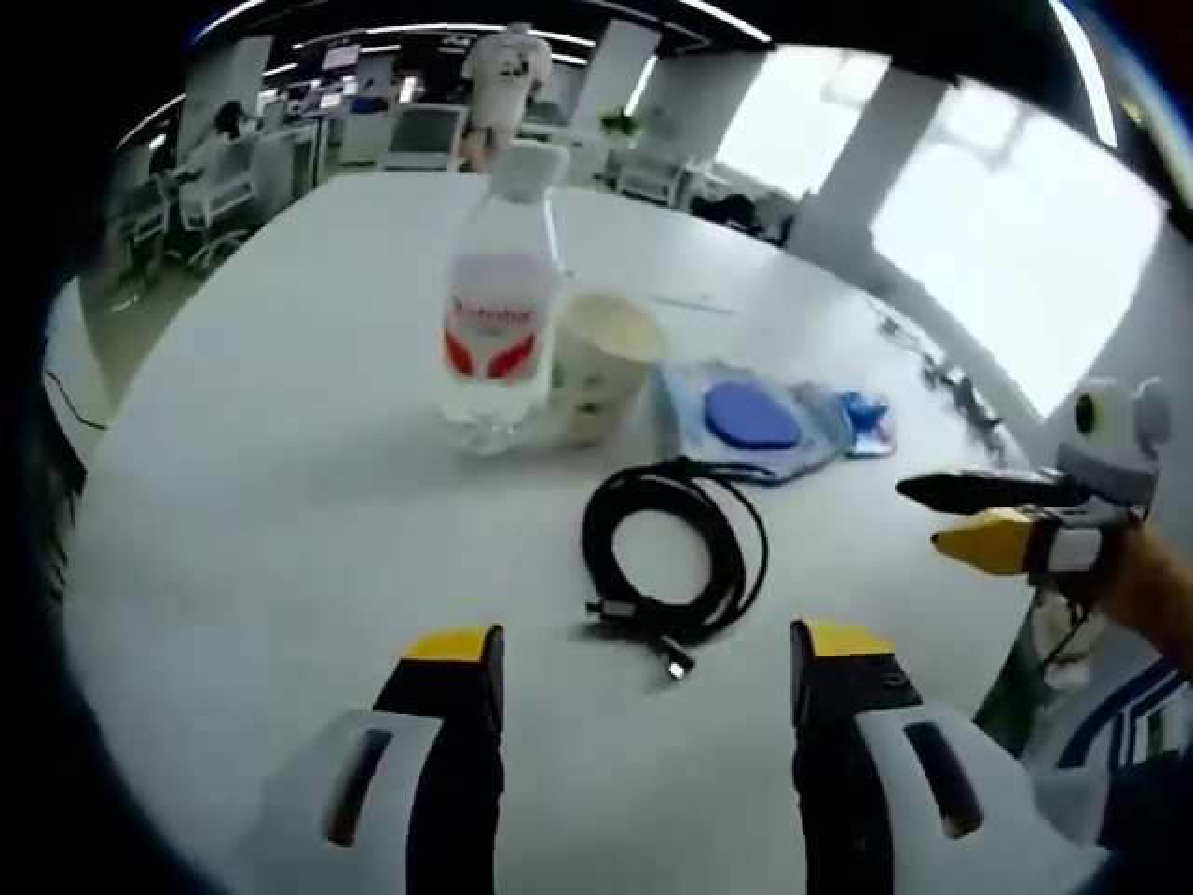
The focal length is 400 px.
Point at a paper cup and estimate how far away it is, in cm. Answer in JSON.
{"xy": [623, 358], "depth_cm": 20.7}
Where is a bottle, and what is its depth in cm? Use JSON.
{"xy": [507, 275], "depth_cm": 15.1}
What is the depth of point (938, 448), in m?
0.534
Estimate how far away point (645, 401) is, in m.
0.322
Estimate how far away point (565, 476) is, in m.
0.246
